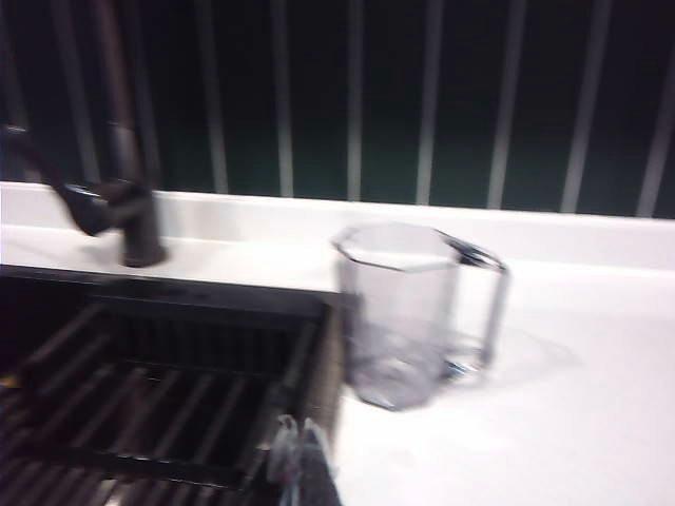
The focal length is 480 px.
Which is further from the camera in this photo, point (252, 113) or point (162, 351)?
point (252, 113)

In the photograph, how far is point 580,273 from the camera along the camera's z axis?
515 mm

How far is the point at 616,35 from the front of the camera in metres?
0.46

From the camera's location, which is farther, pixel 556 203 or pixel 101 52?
pixel 556 203

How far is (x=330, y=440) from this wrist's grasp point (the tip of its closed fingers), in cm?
19.8

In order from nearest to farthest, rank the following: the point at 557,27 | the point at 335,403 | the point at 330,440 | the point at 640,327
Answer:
the point at 330,440, the point at 335,403, the point at 640,327, the point at 557,27

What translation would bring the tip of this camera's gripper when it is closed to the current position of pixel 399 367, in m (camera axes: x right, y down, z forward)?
(0.043, 0.034, 0.197)

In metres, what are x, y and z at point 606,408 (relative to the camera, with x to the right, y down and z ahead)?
(0.171, 0.102, 0.312)

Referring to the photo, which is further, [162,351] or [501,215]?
[501,215]

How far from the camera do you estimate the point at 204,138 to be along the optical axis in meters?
0.54

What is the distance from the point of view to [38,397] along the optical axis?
35.6cm

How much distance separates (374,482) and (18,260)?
45.9 centimetres

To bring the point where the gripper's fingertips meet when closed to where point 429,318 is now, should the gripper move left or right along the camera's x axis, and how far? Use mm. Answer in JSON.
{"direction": "right", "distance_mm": 59}

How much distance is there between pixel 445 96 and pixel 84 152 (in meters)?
0.41

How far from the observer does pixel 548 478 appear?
259mm

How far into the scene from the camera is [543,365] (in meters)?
0.36

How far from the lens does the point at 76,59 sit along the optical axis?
0.52m

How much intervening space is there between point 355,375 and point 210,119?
351mm

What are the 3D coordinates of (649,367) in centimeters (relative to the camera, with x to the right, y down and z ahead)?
(22.6, 8.6, 35.6)

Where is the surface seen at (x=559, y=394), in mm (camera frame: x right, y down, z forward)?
(145, 97, 325)

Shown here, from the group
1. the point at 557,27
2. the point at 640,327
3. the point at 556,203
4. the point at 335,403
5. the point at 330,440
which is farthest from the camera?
the point at 556,203

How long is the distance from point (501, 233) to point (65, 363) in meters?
0.43

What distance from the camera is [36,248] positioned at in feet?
1.79

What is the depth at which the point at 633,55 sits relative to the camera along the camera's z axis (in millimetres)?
460

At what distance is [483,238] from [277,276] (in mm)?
228

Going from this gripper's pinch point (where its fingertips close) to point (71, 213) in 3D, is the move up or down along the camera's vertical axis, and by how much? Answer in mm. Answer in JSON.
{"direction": "up", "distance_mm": 71}

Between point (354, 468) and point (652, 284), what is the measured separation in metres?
0.40
